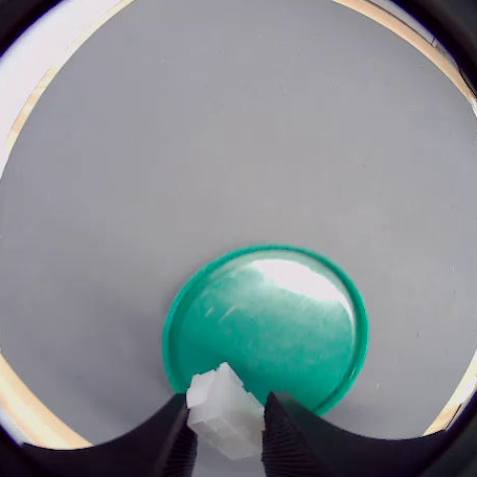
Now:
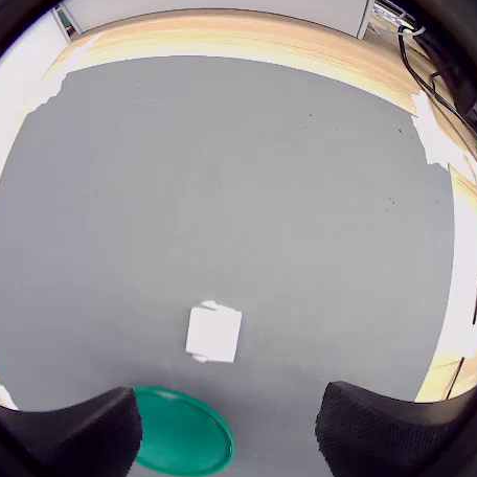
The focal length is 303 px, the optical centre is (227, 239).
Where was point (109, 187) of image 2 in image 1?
[267, 40]
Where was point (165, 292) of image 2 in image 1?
[335, 133]
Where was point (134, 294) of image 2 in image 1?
[296, 127]
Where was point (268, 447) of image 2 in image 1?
[395, 370]
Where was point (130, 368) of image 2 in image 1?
[268, 223]
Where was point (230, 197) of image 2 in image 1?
[385, 84]
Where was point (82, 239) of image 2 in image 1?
[227, 68]
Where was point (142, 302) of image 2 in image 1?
[306, 138]
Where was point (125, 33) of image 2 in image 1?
out of view
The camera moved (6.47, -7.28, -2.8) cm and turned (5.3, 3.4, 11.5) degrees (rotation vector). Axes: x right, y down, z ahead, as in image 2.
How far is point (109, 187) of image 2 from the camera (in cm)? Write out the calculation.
In image 1: (267, 40)
Lens distortion: too large to triangulate
Estimated depth ≈ 16.5 cm
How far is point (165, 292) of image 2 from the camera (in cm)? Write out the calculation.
In image 1: (335, 133)
Lens distortion: too large to triangulate
Estimated depth ≈ 15.3 cm
